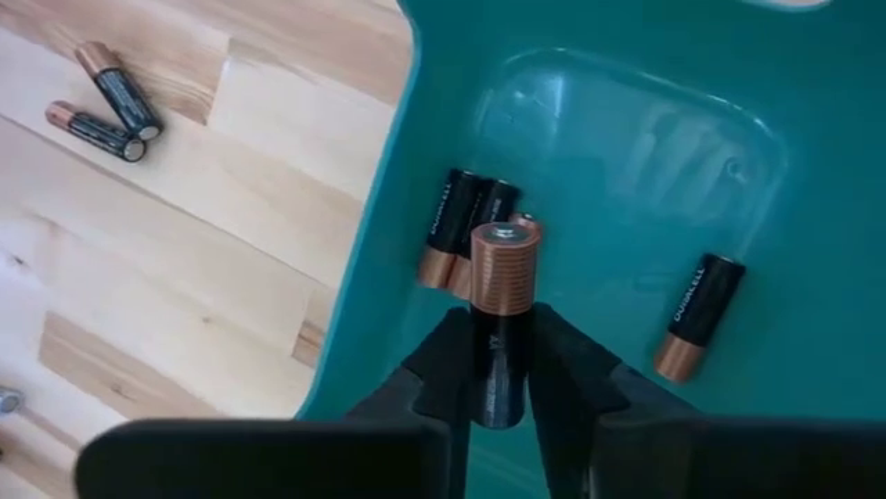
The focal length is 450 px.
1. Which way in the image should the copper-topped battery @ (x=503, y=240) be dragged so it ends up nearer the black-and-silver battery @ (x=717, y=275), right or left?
Right.
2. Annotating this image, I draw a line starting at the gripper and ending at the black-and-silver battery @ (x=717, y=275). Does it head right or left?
Right.
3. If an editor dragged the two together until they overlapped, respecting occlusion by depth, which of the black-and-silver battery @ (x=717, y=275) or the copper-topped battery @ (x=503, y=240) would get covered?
The black-and-silver battery.
